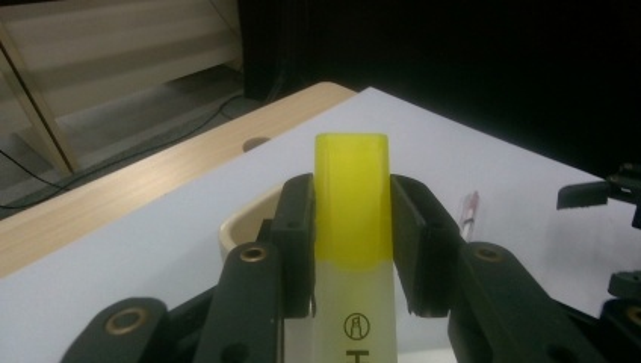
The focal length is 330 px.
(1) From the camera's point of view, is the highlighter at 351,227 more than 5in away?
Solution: no
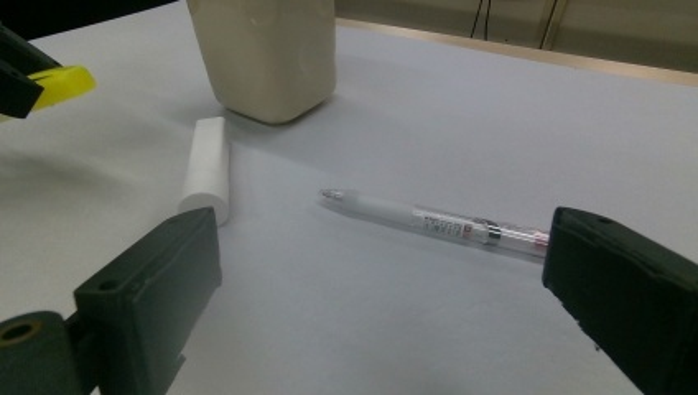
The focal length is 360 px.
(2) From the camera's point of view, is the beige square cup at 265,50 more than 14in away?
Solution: no
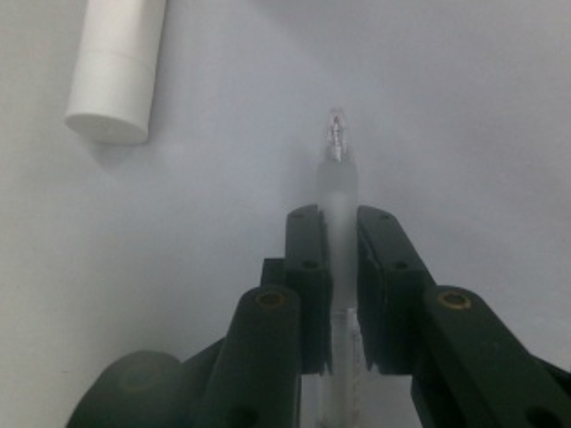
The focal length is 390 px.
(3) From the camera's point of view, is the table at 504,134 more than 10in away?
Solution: no
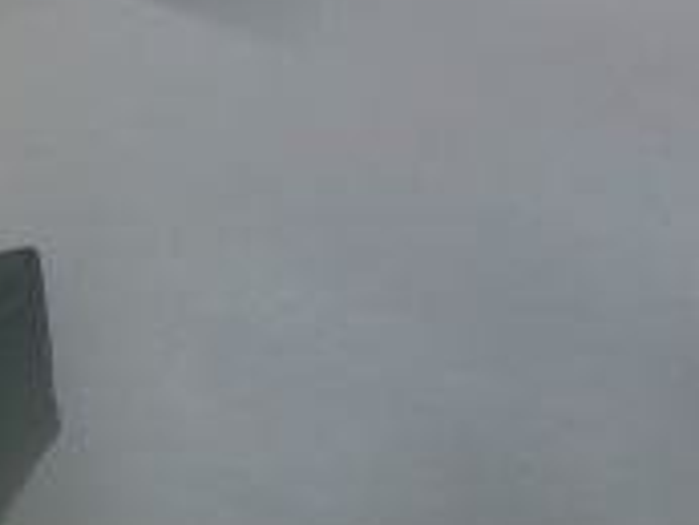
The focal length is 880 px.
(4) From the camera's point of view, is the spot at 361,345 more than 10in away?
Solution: no
